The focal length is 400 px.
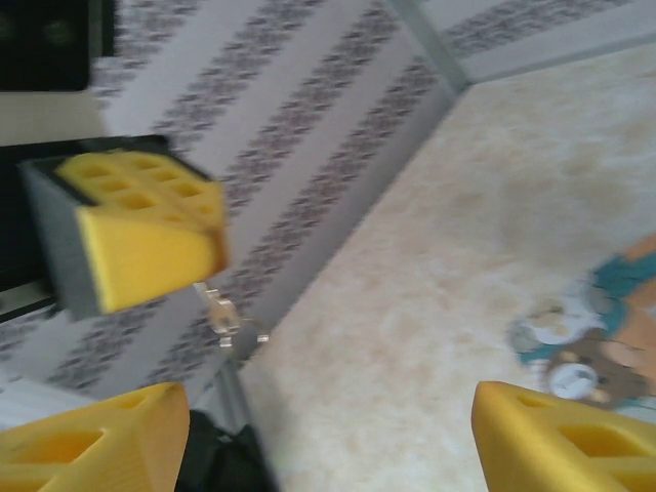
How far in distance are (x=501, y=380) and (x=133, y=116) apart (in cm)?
64.8

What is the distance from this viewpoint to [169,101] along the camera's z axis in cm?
66.6

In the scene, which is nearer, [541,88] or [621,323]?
[621,323]

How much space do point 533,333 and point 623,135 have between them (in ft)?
0.971

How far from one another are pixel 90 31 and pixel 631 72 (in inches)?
23.20

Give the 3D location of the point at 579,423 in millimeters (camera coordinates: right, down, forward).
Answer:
(45, 31, 71)

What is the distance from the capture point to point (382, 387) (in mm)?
457

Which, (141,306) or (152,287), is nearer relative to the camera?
(152,287)

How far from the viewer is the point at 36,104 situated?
6.05 inches

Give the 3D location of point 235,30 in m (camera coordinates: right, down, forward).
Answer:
(-0.158, -0.375, 0.682)

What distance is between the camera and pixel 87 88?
0.526ft

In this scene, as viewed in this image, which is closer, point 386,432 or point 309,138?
point 386,432

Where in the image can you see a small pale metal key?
(231, 323)

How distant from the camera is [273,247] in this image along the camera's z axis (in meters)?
0.782

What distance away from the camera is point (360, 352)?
525 mm

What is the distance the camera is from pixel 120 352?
2.336 feet

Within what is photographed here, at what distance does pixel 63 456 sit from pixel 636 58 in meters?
0.668

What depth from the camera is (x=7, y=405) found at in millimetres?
385
